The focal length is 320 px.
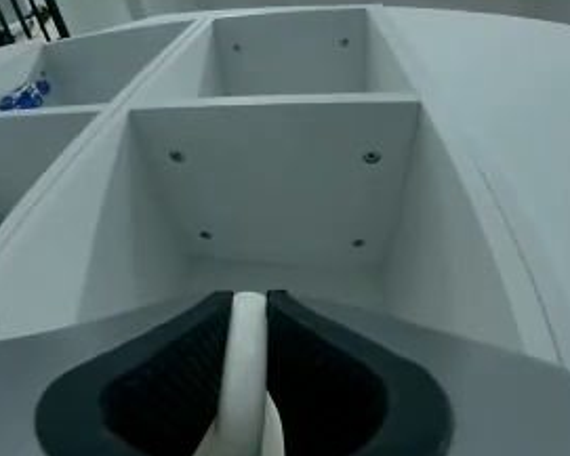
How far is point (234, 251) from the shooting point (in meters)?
0.404

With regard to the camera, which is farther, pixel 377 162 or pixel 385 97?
pixel 377 162

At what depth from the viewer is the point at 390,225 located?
1.116 feet

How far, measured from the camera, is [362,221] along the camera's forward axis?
339 millimetres

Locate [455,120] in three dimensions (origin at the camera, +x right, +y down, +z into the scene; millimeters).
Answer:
(123, -70, 205)

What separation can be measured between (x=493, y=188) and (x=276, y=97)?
0.174 metres

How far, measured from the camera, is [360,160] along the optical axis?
10.88 inches

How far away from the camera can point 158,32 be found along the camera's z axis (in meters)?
0.456

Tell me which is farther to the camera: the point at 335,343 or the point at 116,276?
the point at 116,276

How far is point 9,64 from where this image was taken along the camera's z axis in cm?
42.3

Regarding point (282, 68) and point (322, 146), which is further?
point (282, 68)

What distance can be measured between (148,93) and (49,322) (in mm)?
224

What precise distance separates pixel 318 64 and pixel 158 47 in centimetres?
29.3

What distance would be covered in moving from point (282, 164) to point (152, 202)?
14.4 cm

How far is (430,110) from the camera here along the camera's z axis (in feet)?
0.705

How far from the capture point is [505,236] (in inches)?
5.64

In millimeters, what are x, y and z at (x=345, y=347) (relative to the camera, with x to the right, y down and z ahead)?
(15, 31, 83)

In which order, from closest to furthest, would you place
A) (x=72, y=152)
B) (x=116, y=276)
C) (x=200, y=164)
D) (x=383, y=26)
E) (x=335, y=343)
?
(x=335, y=343), (x=72, y=152), (x=116, y=276), (x=200, y=164), (x=383, y=26)

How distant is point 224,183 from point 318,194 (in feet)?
0.311

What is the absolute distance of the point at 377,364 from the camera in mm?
76

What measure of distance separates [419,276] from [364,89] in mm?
363

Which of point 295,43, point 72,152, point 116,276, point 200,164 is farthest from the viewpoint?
point 295,43

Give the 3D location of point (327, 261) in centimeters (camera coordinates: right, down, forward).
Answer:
(5.1, 4.2, 40.0)
